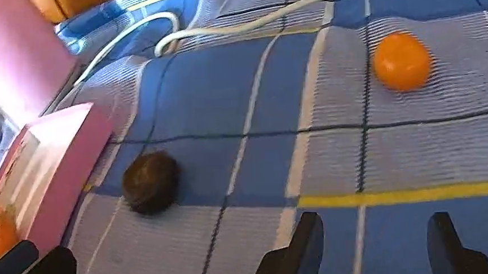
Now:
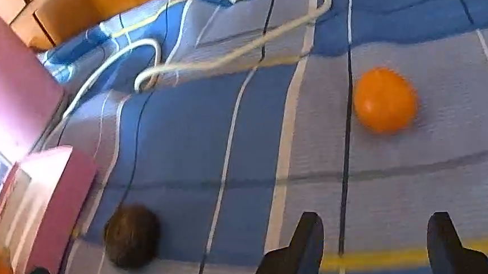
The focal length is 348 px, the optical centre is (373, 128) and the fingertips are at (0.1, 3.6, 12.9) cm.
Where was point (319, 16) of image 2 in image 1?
out of view
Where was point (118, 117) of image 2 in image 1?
[138, 78]
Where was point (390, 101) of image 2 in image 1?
[408, 61]
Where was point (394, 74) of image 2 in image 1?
[412, 37]
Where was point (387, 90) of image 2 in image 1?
[406, 51]
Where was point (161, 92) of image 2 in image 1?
[183, 55]
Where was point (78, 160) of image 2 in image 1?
[95, 117]
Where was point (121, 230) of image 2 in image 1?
[141, 178]
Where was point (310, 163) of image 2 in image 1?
[331, 117]
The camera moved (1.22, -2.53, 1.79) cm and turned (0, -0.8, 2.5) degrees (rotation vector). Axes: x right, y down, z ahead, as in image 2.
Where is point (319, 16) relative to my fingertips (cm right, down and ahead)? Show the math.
Same point in image 1: out of view, so can't triangulate
Depth: about 27.6 cm
Right of the camera: about -4.5 cm
Down from the camera: about -9.3 cm
From the fingertips = (right, down, depth) - fingertips = (-4.5, -9.3, 27.6) - (0.1, 3.6, 12.9) = (-4.6, -12.9, 14.7) cm
Is that point where the fingertips would close? no
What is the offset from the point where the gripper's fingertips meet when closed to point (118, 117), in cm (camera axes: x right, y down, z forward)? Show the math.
Same point in image 1: (138, 78)
Lens distortion: too large to triangulate
Depth: about 24.4 cm
Right of the camera: about -22.3 cm
Down from the camera: about -1.0 cm
From the fingertips = (right, down, depth) - fingertips = (-22.3, -1.0, 24.4) - (0.1, 3.6, 12.9) = (-22.4, -4.6, 11.5) cm
Is that point where the fingertips would close? no
